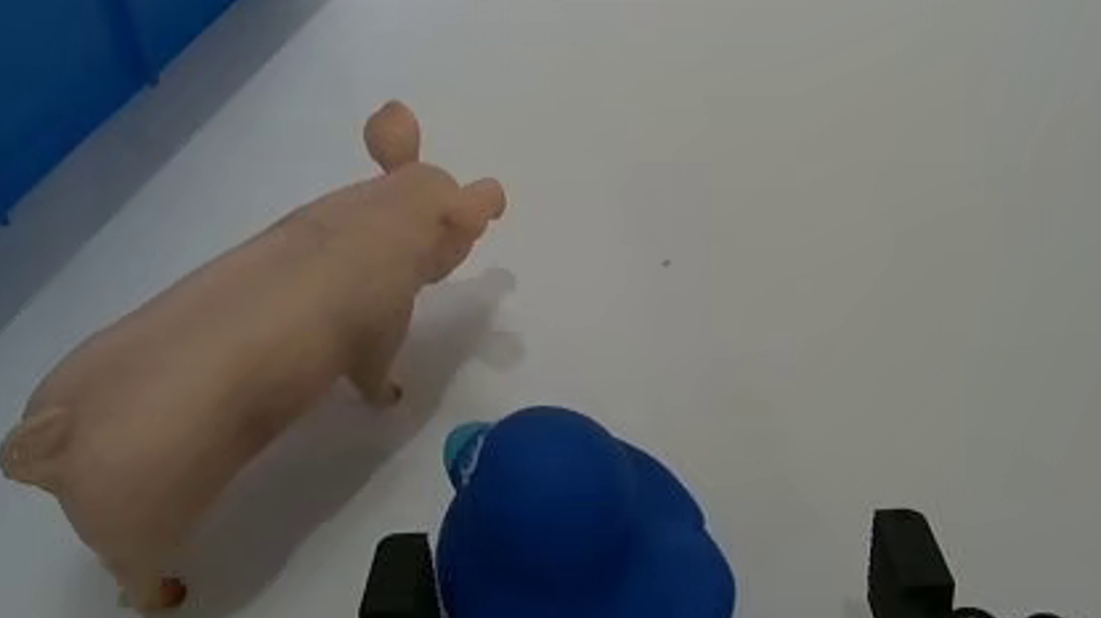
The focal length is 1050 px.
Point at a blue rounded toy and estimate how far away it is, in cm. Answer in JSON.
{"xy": [574, 555], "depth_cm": 15.7}
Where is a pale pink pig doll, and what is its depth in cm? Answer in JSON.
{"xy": [256, 385], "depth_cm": 15.9}
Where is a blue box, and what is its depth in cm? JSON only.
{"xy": [19, 1], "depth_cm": 19.2}
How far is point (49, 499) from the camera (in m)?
0.186
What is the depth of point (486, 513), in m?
0.158
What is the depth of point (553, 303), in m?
0.232
